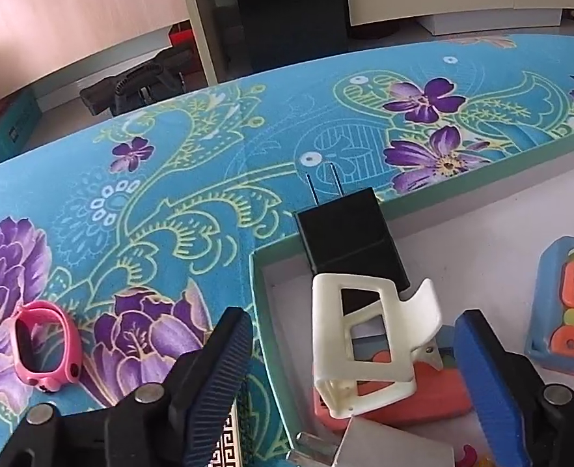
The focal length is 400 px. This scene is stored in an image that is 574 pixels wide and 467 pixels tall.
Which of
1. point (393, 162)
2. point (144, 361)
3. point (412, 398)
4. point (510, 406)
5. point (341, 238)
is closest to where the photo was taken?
point (510, 406)

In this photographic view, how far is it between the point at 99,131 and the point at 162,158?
0.376 ft

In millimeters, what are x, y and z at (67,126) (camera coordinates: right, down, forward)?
(-867, -392, 1344)

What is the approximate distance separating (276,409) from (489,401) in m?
0.119

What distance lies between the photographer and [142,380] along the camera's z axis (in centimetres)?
19.9

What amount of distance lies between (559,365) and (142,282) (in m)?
0.233

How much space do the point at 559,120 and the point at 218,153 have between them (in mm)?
270

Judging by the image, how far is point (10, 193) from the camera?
1.125ft

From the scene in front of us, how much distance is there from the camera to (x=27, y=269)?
0.268m

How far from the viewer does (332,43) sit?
3.835 ft

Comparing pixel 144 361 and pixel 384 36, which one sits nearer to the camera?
pixel 144 361

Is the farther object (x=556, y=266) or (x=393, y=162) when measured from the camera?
(x=393, y=162)

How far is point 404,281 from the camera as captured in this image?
0.177m

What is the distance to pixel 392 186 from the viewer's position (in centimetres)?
24.7

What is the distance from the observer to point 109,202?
0.289m

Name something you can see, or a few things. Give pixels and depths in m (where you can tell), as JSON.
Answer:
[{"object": "pink watch band", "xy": [43, 353]}, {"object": "orange-and-blue carrot knife", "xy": [571, 311], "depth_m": 0.144}, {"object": "patterned lighter", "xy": [229, 454], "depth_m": 0.149}, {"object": "black charger", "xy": [353, 242], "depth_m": 0.175}]

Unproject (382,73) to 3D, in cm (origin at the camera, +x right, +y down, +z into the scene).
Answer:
(8.1, -14.0, 32.3)

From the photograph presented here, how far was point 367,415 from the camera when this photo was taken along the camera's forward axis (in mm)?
144
